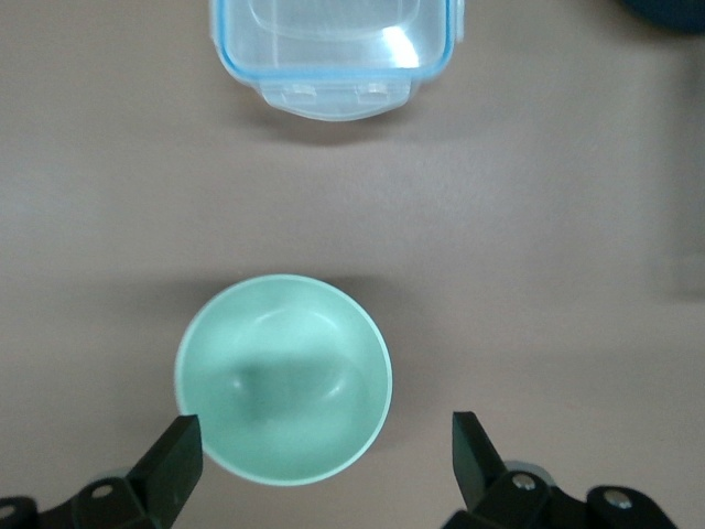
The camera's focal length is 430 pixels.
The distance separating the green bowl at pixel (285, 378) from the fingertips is 14.1cm.
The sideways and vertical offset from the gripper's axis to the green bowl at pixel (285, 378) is 3.7cm to the left and 3.4cm down.
